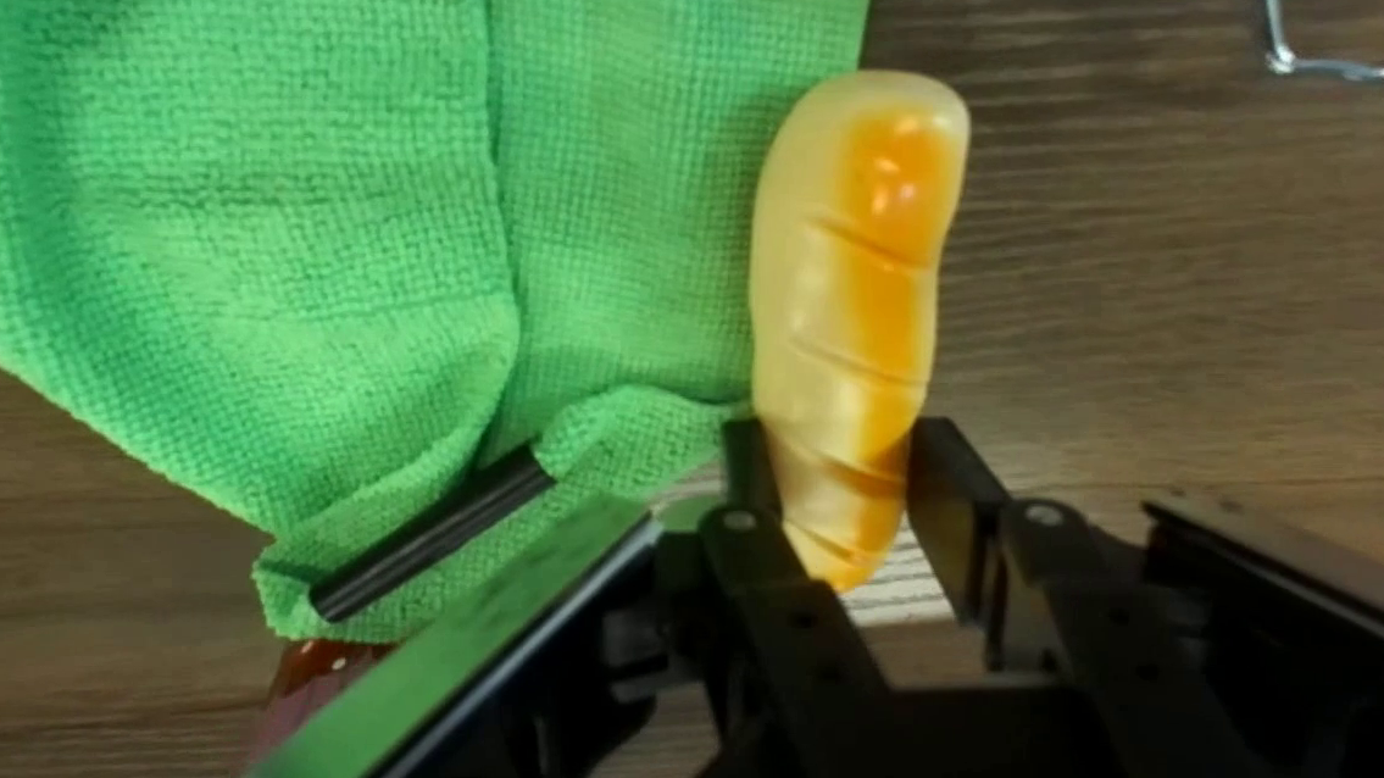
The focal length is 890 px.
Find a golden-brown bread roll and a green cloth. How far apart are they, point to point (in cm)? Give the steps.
Golden-brown bread roll: at (857, 273), depth ≈ 14.4 cm
Green cloth: at (320, 188), depth ≈ 15.0 cm
Gap across the image ≈ 9.0 cm
Depth gap = 15.0 − 14.4 = 0.6 cm
Total distance = √(gap across the image² + depth gap²) = √(9.0² + 0.6²) = 9.0 cm
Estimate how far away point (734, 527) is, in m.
0.125
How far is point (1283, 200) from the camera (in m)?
0.162
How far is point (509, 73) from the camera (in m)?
0.148
